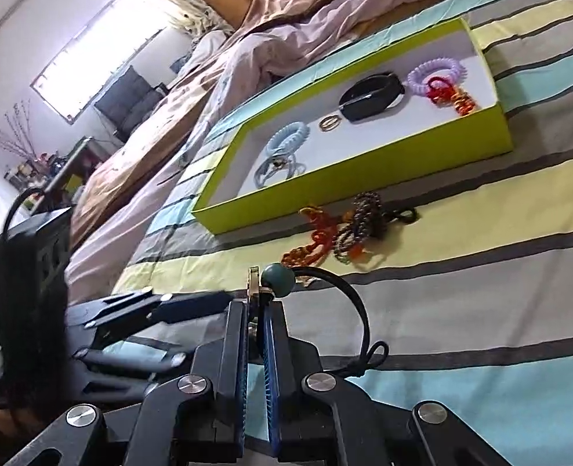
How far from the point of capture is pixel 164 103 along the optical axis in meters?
1.98

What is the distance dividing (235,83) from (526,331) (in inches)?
32.41

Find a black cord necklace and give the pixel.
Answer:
(355, 315)

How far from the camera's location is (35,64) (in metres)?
2.21

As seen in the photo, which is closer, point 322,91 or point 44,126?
point 322,91

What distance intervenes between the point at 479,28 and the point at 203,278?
363 millimetres

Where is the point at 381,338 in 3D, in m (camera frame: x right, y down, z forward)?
(0.048, 0.052, 0.168)

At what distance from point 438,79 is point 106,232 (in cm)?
79.2

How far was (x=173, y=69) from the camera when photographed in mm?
2733

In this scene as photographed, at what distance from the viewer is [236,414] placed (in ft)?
0.23

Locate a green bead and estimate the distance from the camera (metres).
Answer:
(272, 278), 0.128 metres

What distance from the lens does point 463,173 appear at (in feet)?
0.64

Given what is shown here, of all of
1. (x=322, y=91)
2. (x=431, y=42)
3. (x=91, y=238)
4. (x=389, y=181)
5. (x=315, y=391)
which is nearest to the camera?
(x=315, y=391)

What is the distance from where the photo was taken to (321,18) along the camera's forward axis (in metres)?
0.92

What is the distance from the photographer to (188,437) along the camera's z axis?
62mm

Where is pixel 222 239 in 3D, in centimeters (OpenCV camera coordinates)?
(-6.0, 0.6, 33.7)

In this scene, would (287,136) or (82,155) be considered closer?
(287,136)

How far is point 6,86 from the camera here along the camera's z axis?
2145mm

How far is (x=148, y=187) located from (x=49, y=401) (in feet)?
2.41
